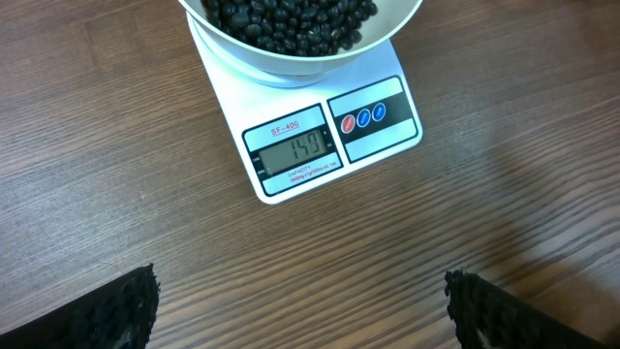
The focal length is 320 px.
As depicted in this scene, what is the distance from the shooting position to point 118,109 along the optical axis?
0.820 ft

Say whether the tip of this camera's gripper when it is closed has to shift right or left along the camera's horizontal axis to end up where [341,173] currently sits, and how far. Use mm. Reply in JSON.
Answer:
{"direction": "right", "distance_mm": 26}

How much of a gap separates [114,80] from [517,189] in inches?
14.62

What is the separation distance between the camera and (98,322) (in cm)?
6.8

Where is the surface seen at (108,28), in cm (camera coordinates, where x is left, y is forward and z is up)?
(16.4, 25.3, 11.9)

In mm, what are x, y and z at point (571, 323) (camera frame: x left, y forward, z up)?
(-250, 299, -142)

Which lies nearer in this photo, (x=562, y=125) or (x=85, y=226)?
(x=85, y=226)

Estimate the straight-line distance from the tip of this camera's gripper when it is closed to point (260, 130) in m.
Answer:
0.169

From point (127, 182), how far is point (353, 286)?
203 mm

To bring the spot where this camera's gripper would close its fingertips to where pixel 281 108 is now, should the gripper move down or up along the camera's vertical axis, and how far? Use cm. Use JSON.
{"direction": "up", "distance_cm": 8.6}

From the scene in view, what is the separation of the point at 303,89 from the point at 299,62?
7.5 cm

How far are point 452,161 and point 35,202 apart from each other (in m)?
0.347

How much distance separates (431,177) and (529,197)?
0.104 meters

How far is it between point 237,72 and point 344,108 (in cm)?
8.8

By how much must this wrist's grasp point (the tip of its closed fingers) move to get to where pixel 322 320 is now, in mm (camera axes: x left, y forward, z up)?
(-10, 168, -88)

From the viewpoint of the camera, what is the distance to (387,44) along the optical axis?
0.867ft

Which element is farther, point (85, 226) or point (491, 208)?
point (491, 208)

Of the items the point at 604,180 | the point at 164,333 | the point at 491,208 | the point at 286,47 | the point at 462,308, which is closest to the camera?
the point at 462,308

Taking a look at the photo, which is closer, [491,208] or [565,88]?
[491,208]

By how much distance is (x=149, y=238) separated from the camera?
9.72 inches

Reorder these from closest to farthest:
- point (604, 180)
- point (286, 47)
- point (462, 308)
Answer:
point (462, 308) < point (286, 47) < point (604, 180)

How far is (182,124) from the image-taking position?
0.257 metres

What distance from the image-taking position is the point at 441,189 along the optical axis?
0.288 metres

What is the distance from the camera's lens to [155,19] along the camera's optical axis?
259mm

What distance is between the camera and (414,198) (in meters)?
0.283

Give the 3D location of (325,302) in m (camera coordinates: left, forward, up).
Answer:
(-0.013, 0.265, -0.108)

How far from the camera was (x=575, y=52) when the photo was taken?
0.321 m
